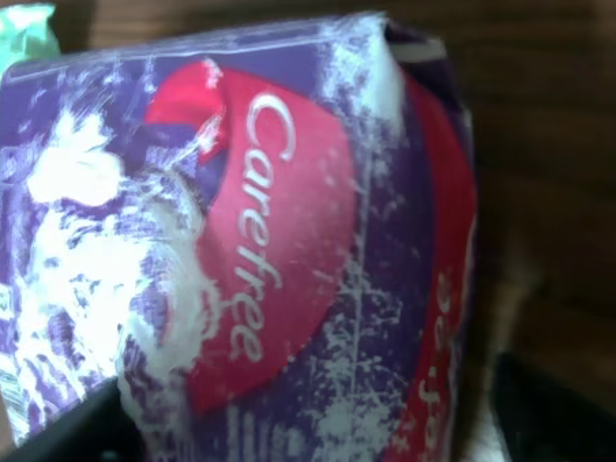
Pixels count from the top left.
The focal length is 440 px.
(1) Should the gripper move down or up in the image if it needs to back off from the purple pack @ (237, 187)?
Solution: down
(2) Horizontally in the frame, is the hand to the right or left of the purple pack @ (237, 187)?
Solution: right
